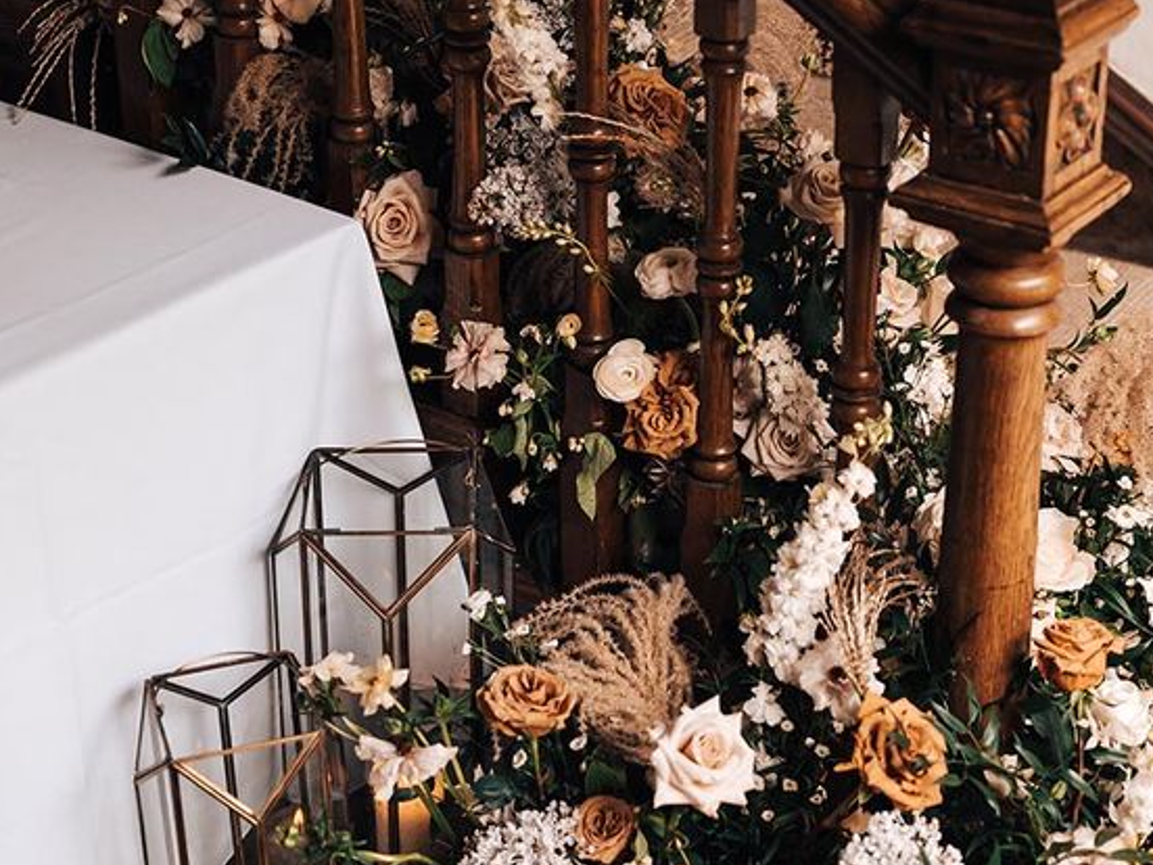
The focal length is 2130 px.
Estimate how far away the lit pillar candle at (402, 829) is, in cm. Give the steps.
Endpoints: (374, 825), (430, 825)
Actual size ≈ 5.6 cm
Size in pixels = 430 − 374 = 56 px
Distance = focal length × actual size / size in pixels = 2130 × 5.6 / 56 = 213.0 cm
